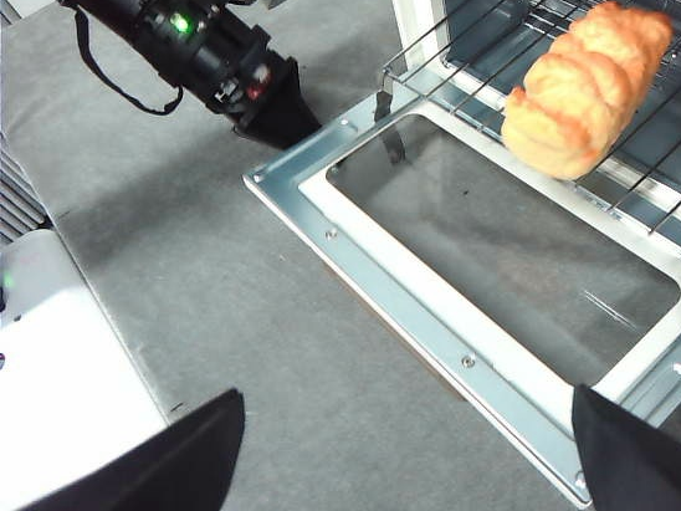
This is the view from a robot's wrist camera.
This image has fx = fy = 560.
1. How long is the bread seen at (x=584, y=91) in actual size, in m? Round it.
0.10
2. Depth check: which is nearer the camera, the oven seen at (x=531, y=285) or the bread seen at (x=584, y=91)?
bread
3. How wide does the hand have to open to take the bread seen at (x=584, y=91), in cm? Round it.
5
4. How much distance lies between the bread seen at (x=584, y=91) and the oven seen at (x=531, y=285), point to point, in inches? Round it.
5
